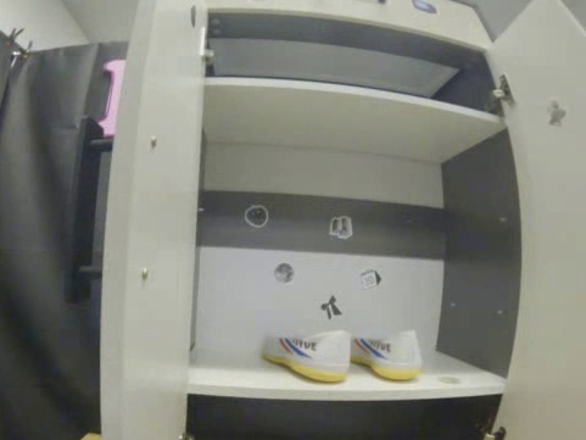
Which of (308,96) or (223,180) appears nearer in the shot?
(308,96)

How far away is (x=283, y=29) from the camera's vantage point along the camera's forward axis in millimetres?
602

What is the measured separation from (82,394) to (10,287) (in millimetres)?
388

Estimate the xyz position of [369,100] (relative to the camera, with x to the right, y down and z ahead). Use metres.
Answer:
(0.125, -0.208, 0.568)

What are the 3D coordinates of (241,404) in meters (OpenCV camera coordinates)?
(-0.096, 0.449, 0.750)

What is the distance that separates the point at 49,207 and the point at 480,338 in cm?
107.2

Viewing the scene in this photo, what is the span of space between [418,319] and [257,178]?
0.479 metres

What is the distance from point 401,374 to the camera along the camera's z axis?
0.513 meters

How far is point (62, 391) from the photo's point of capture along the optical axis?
79.0cm

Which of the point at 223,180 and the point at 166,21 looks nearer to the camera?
the point at 166,21

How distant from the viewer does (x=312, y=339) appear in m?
0.535

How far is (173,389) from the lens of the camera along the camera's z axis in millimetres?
343

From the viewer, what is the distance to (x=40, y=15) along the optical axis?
5.382 ft

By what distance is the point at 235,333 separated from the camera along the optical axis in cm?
74.5

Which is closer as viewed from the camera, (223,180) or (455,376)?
(455,376)

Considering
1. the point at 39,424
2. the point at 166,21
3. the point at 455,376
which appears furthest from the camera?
the point at 39,424

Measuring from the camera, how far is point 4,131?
0.924m

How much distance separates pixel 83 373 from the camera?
2.684 ft

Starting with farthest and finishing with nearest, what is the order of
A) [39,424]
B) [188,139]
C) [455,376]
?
[39,424] > [455,376] > [188,139]

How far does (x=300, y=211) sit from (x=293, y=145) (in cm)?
15.9

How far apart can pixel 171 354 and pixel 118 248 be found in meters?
0.178

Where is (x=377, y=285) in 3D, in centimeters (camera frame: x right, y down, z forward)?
(17.9, 14.8, 79.0)

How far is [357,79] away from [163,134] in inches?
23.76
